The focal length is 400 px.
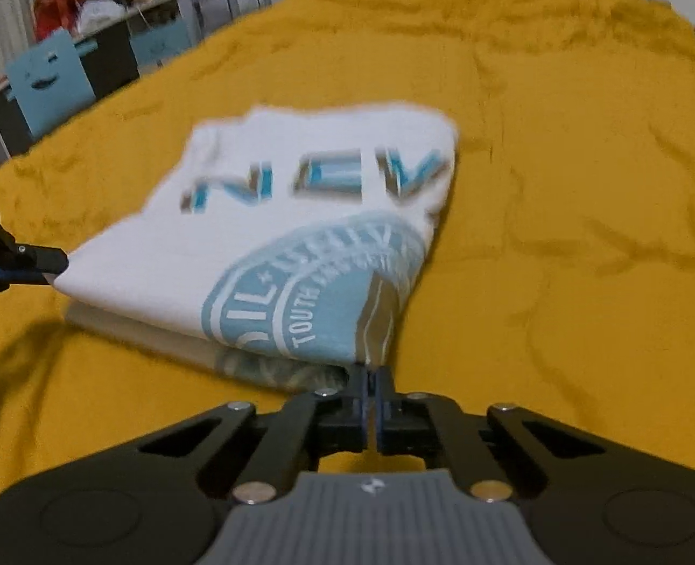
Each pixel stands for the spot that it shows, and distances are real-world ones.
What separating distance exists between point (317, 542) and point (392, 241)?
176 millimetres

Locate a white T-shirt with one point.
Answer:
(293, 219)

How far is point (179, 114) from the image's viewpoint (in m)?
0.577

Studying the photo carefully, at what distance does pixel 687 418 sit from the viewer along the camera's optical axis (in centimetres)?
14.3

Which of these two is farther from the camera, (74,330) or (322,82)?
(322,82)

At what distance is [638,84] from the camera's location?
48.8 centimetres

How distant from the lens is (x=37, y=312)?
0.929 ft

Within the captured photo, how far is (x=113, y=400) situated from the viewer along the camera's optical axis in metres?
0.214

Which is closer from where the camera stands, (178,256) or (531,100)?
(178,256)

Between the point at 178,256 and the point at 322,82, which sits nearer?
the point at 178,256

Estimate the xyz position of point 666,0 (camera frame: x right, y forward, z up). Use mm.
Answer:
(1311, 965, 1204)

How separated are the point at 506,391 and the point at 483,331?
0.139ft

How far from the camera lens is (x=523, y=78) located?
1.675 feet

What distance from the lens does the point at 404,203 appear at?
10.17 inches

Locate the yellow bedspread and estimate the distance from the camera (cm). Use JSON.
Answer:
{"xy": [594, 241], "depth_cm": 25.4}

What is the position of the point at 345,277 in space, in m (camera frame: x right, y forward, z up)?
(-0.001, 0.189, 0.003)

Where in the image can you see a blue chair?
[50,79]

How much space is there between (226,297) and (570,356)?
0.181 meters

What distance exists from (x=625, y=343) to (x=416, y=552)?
0.676ft

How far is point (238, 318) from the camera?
0.179m
